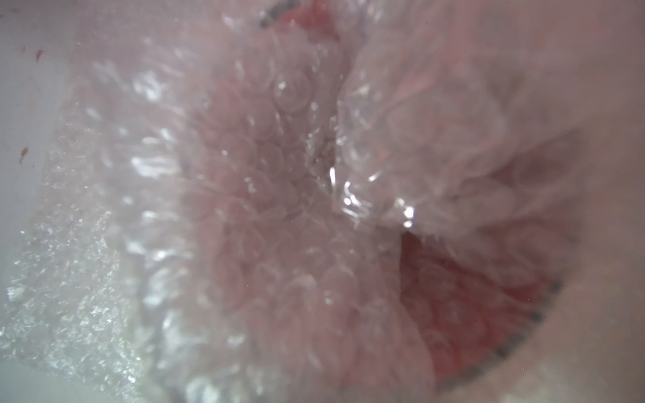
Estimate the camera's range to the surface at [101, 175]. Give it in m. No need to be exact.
0.15 m
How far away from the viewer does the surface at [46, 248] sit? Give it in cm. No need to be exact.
15 cm
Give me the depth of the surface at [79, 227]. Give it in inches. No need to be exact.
6 in
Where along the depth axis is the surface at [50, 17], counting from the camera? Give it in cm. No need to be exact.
16 cm
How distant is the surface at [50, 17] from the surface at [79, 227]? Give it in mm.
139 mm
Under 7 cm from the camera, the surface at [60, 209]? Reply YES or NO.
NO
